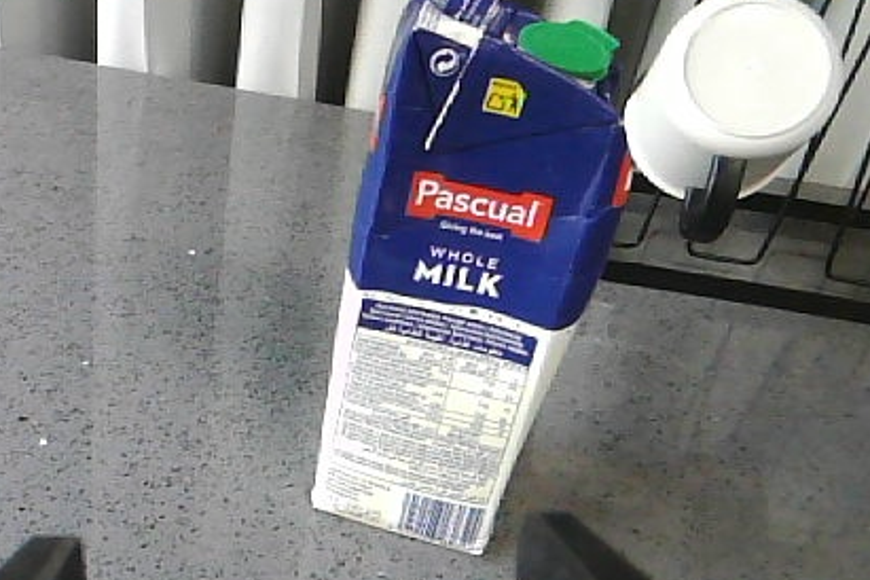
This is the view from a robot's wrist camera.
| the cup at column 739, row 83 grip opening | 11.8 centimeters |
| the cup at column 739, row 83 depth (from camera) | 51.9 centimeters |
